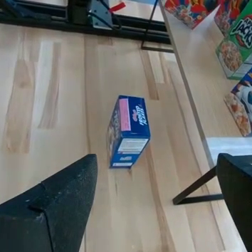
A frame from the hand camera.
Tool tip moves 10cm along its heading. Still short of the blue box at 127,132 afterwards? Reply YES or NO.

YES

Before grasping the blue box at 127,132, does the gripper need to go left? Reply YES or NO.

YES

